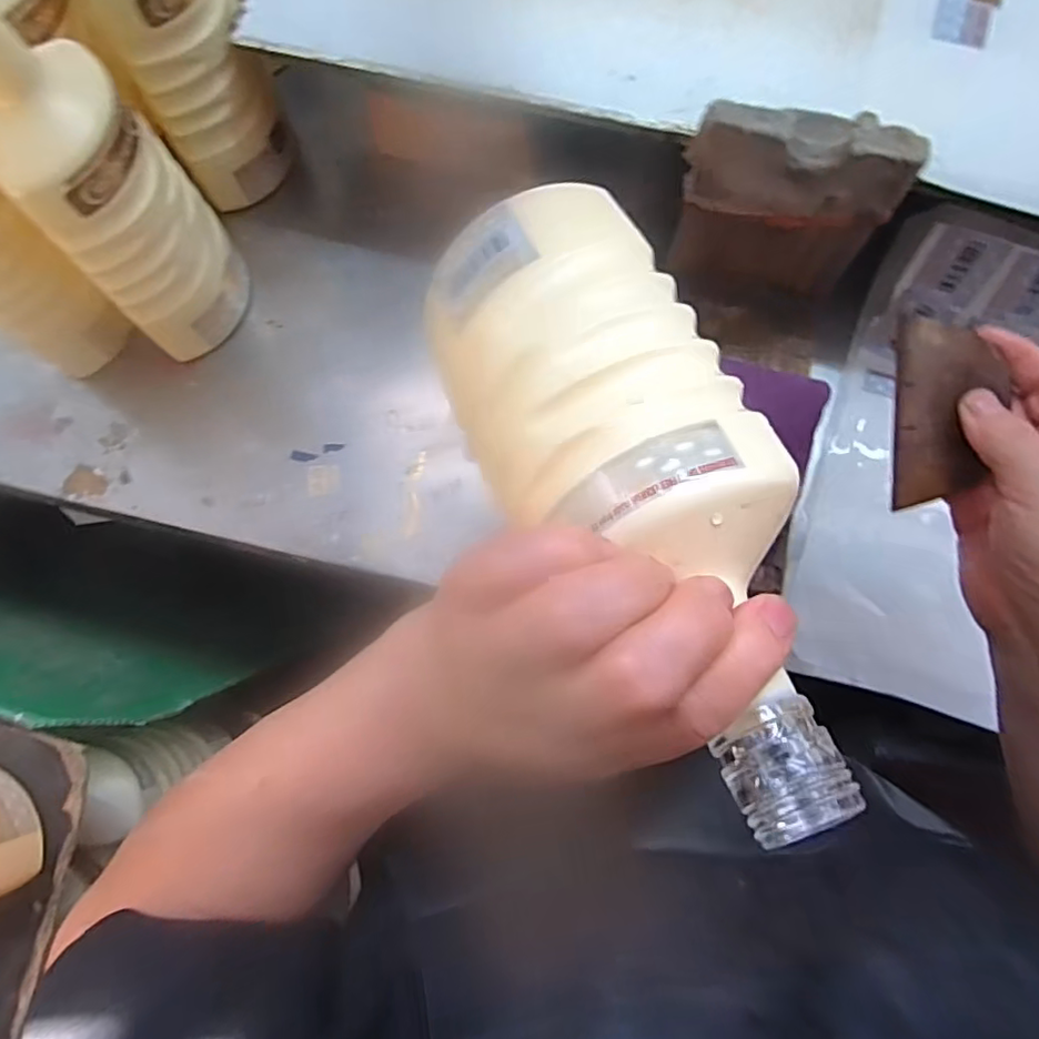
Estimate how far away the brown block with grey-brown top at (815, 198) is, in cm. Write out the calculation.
Endpoints: (684, 158), (928, 158)
Physical span ≈ 15.4 cm
Apparent span = 928 − 684 = 244 px
Focal length ≈ 650 px
Distance = focal length × physical span / apparent span = 650 × 15.4 / 244 = 41.0 cm
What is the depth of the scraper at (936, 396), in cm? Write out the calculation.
Endpoints: (917, 314), (912, 507)
Physical span ≈ 9.1 cm
Apparent span = √((917 − 912)² + (507 − 314)²) = 193 px
Distance = focal length × physical span / apparent span = 650 × 9.1 / 193 = 30.6 cm
